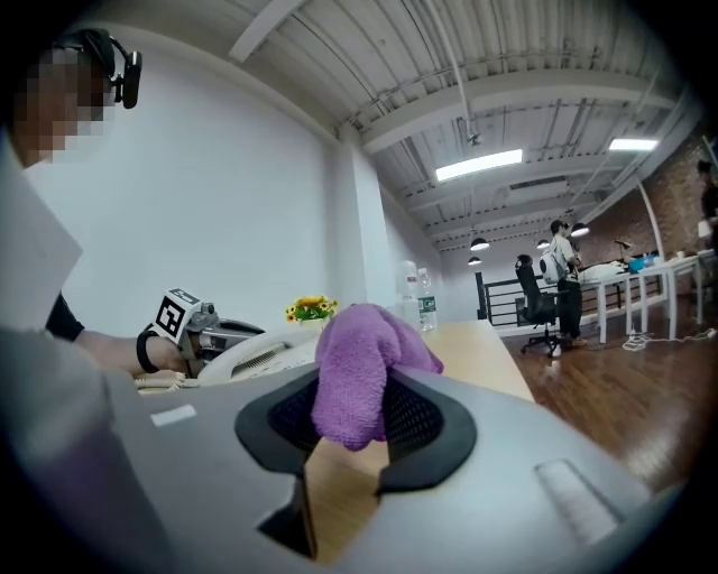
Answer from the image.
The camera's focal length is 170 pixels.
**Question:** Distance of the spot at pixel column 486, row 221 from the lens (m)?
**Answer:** 3.80m.

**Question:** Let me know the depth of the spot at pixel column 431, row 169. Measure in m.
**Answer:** 2.59m.

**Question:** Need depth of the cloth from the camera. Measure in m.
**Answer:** 0.08m.

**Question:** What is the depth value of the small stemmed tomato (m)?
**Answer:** Not in the image.

